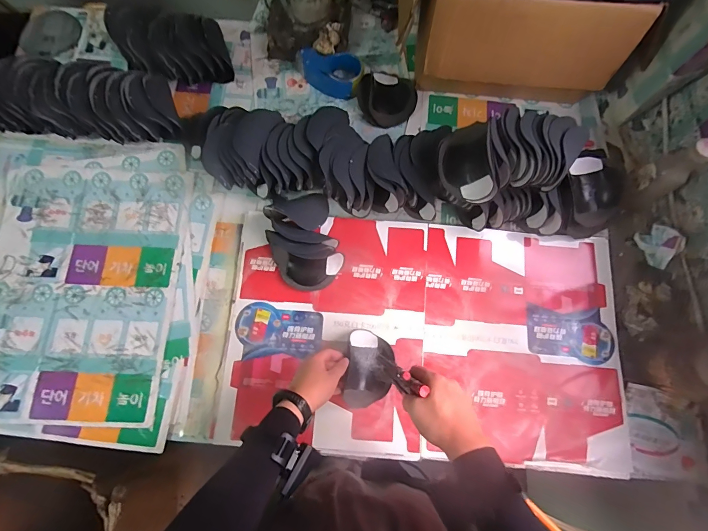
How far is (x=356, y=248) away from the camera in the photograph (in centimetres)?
77.4

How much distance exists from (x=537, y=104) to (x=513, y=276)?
482 mm

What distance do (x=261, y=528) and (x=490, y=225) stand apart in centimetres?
66.9

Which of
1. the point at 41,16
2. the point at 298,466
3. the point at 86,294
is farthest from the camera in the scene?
the point at 41,16

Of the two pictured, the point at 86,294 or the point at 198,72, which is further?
the point at 198,72

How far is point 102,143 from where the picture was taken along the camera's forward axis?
0.850 metres

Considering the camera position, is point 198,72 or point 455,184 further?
point 198,72

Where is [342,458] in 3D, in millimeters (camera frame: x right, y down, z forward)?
(-21, 370, 681)

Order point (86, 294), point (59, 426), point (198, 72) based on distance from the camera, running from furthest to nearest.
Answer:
1. point (198, 72)
2. point (86, 294)
3. point (59, 426)

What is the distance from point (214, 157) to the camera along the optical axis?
0.731 m

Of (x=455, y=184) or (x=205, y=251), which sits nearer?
(x=455, y=184)

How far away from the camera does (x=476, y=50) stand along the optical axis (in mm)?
742

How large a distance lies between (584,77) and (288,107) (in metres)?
0.674

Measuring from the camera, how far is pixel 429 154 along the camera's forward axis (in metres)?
0.764

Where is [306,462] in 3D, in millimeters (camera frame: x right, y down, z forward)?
(-66, 276, 498)

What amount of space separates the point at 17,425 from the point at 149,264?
15.07 inches

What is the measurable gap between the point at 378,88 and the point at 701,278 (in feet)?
2.685

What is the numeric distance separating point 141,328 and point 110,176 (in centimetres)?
37.0

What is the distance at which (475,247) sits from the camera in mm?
782

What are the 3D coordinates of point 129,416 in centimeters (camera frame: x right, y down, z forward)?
(-43.3, 29.1, 68.5)

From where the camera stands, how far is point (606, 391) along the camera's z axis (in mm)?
715

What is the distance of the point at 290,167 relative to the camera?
0.745 metres

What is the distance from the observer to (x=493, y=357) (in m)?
0.724
